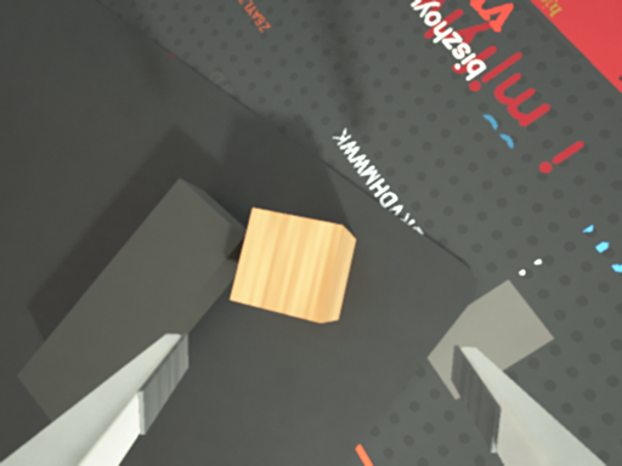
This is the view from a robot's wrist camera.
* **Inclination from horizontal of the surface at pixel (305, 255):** 0°
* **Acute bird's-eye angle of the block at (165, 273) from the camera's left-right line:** 49°
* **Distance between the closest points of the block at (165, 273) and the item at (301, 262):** 0.3 in
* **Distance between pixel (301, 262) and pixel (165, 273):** 3.0 in
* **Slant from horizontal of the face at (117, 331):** 0°
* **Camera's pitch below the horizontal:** 74°
